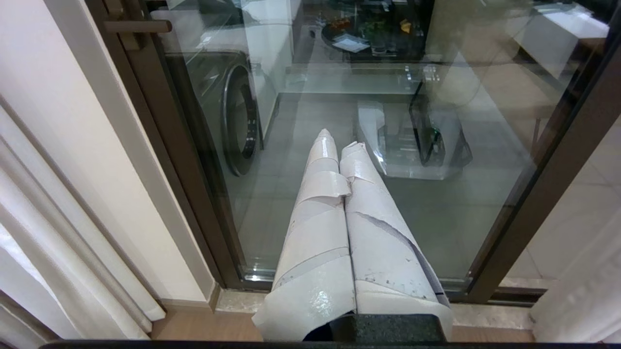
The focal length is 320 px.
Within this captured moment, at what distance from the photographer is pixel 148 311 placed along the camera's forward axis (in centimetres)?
120.3

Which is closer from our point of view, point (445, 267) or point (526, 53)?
point (526, 53)

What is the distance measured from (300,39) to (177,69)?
279 millimetres

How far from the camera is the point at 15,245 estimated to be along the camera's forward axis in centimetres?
70.4

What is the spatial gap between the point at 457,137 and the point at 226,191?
0.657 meters

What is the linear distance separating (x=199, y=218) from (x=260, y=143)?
369 millimetres

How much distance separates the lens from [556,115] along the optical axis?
0.677 m

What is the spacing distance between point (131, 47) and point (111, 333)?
96.5 centimetres

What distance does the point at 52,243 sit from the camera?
75.1cm

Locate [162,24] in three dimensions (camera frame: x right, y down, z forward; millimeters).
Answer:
(-267, -281, 566)

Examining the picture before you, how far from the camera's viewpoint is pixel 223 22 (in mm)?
616

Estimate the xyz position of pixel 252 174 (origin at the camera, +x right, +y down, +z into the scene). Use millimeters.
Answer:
(-169, -18, 915)

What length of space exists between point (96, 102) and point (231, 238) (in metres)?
0.631

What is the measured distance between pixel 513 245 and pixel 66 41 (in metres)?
1.206

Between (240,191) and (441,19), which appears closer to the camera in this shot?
(441,19)

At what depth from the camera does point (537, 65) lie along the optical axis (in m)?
0.620

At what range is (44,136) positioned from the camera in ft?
2.267

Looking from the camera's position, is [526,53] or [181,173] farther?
[181,173]

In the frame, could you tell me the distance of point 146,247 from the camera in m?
1.000

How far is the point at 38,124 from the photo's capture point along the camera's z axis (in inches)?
26.33

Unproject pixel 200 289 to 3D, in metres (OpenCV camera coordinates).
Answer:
(-0.412, 0.404, 1.185)
